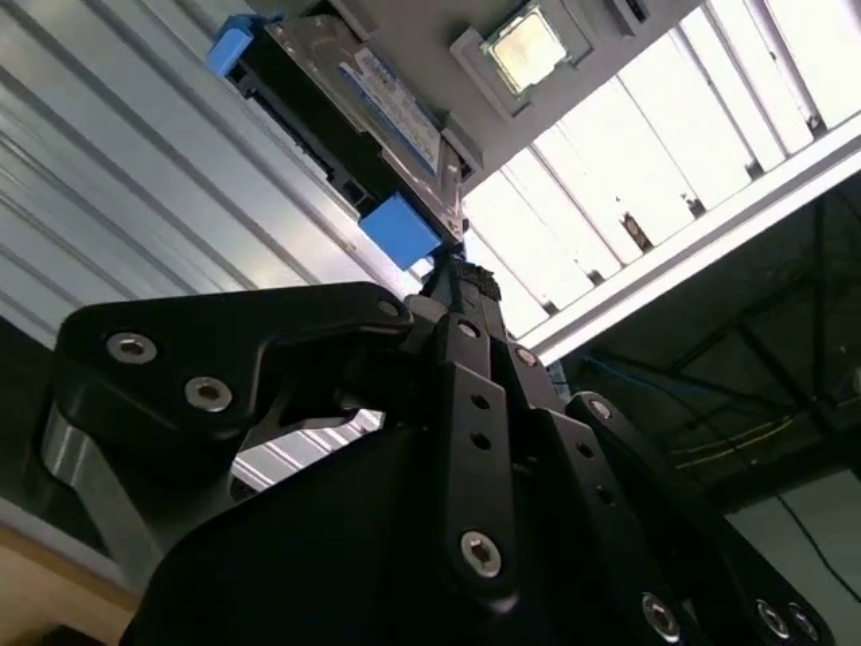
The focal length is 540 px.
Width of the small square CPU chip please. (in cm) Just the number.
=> 3.3
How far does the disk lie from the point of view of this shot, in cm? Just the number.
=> 20.3
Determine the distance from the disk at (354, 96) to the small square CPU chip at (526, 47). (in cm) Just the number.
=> 13.6
